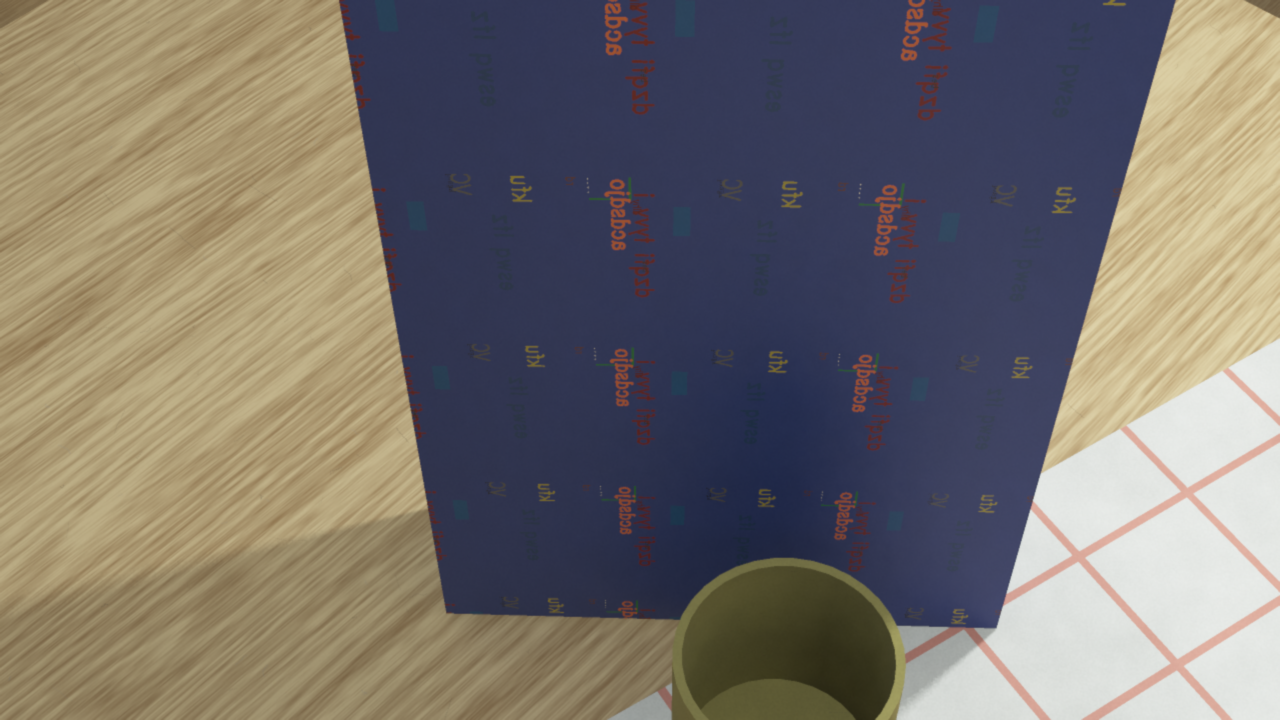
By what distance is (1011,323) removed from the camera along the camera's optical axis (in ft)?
1.757

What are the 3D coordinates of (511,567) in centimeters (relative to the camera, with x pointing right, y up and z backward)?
(-4.5, -7.3, -65.0)

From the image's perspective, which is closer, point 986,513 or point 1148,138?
point 986,513

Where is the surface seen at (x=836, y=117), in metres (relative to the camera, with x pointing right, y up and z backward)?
(0.050, 0.062, -0.473)

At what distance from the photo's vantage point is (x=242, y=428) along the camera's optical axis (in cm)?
73.4

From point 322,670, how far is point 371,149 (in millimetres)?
248

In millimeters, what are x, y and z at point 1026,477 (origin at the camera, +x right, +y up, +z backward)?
(124, -38, -596)

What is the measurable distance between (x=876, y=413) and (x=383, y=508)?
0.223 m

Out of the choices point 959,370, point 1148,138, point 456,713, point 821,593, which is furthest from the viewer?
point 1148,138

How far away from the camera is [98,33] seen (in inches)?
34.54

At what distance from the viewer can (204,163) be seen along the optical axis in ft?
2.703

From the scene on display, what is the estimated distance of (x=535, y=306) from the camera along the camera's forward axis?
1.762ft

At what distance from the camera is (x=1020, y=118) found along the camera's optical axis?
471 millimetres

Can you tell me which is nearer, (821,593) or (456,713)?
(821,593)

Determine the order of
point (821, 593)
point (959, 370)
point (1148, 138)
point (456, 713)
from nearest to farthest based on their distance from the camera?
point (959, 370), point (821, 593), point (456, 713), point (1148, 138)

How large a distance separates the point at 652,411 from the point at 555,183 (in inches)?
4.11

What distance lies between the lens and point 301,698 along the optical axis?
2.165ft

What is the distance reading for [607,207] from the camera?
0.503 m

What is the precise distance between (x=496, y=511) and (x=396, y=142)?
175 mm

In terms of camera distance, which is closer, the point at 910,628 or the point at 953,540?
the point at 953,540

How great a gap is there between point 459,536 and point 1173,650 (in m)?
0.259

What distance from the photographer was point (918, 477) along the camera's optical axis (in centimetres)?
59.8

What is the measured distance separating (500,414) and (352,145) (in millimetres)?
288
